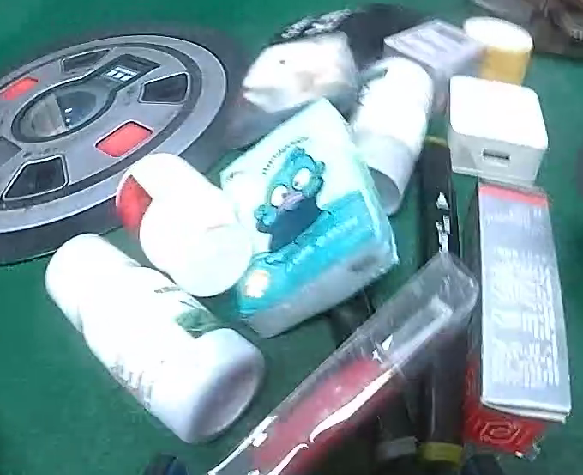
### Along the viewing direction, how far away is pixel (459, 368)? Give it in cm. Roughly is fine.
15 cm.

### Along the viewing direction, how far away is pixel (11, 48)? Give it in cm. Roughly is fine.
36 cm.

### Along the viewing direction, how far away is pixel (95, 292)? Give it in cm. Roughly is fine.
15 cm.

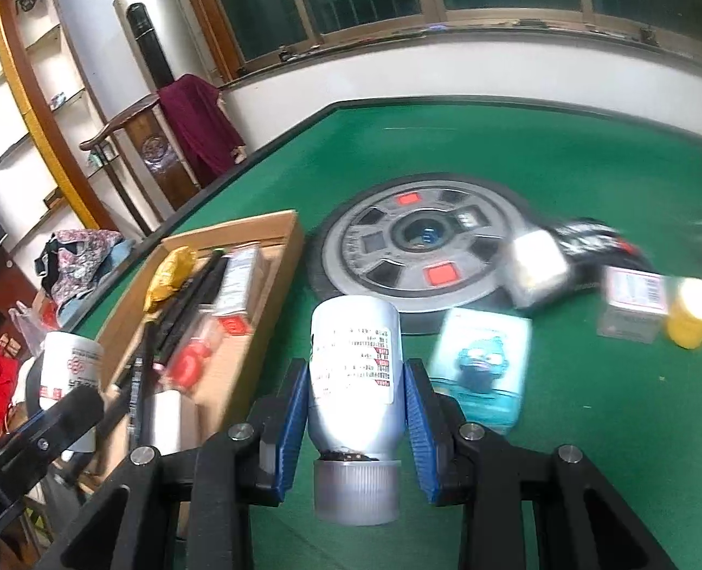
### Along the viewing direction, how far away is pixel (280, 509)? Give it in cm. Roughly is fine.
16 cm.

### Along the viewing direction, how far away is pixel (358, 338)? Give it in cm. Roughly is fine.
11 cm.

### Along the viewing direction, how far away is pixel (205, 324)? Give it in cm. Roughly is fine.
27 cm.

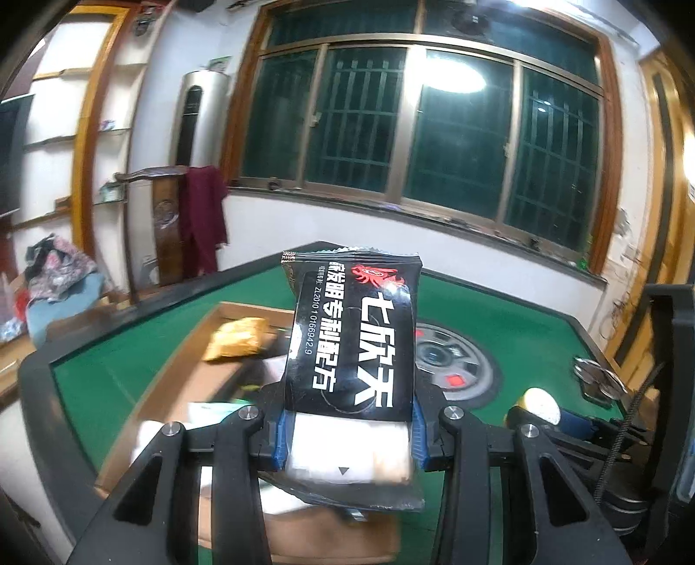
### Along the viewing direction, how far away is pixel (401, 495)? Give it in cm. Roughly is fine.
7 cm.

### Along the viewing direction, how far away is pixel (271, 211)? Give it in cm. Roughly is fine.
163 cm.

### Along the viewing direction, how far away is pixel (193, 264)? Give it in cm. Roughly is fine.
102 cm.

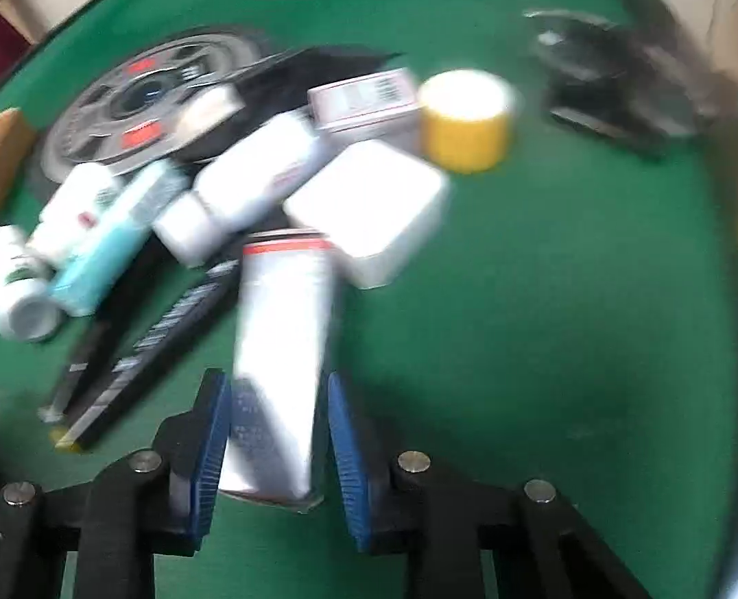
### Along the viewing direction, how far away is pixel (193, 507)? Give it in cm. Roughly is fine.
7 cm.

### Along the viewing direction, how far away is pixel (398, 142)? Give it in cm. Roughly is fine.
18 cm.

### Along the viewing direction, how far away is pixel (84, 243)? Give it in cm. Roughly is fine.
14 cm.

